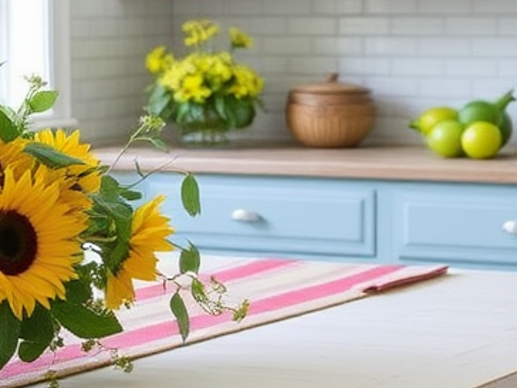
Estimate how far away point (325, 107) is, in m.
5.797
